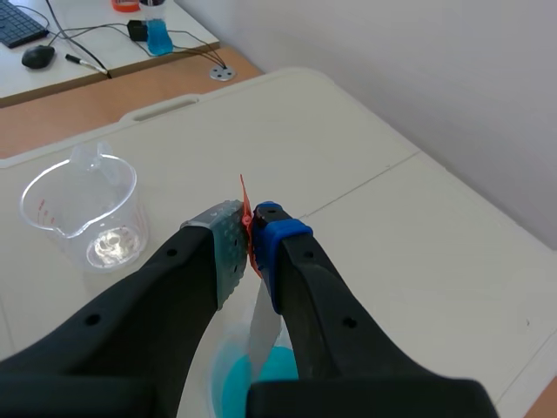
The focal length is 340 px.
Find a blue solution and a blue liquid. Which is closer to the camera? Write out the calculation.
Blue solution: pixel (279, 367), depth ~ 28.1 cm
Blue liquid: pixel (159, 43), depth ~ 94.5 cm
Compare the depths: 28.1 < 94.5
Closer: blue solution
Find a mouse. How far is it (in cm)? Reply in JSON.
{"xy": [37, 57], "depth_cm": 86.9}
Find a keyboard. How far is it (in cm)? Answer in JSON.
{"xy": [20, 30], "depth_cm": 94.5}
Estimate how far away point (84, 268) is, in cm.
33.5
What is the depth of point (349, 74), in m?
0.71
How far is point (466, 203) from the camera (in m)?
0.44
